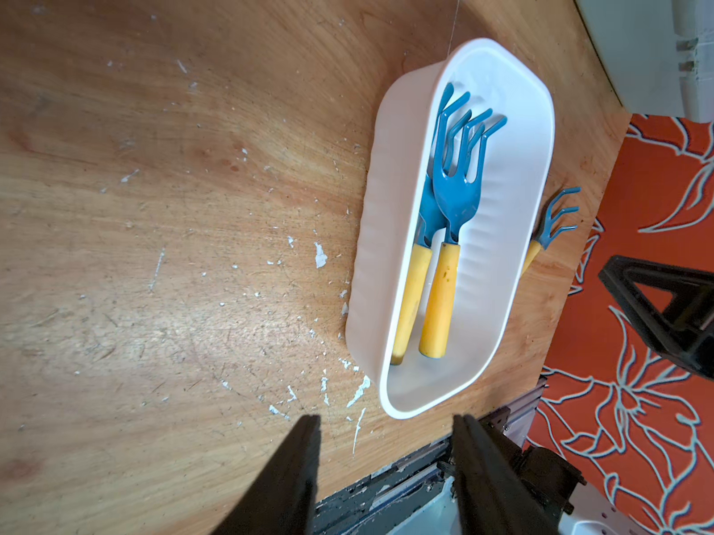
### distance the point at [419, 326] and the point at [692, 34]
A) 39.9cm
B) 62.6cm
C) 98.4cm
A)

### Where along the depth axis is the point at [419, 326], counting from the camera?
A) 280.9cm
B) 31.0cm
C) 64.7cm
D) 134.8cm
B)

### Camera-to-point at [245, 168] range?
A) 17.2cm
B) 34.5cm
A)

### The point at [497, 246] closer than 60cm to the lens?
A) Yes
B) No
A)

